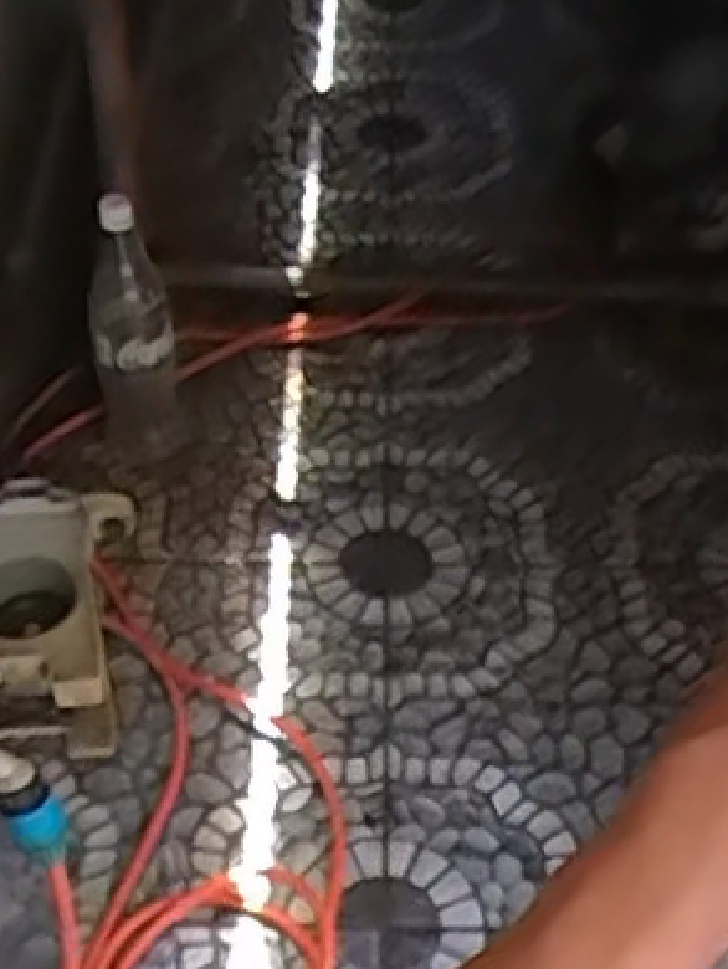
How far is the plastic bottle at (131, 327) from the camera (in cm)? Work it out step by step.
Opposite edges: (113, 192), (150, 463)
True size: about 28.8 cm
Size in the image = sqrt((150 - 113)^2 + (463 - 192)^2) = 274 px
Focal length: about 1450 px
Distance = focal length * true size / size in the image = 1450 * 28.8 / 274 = 152.4 cm
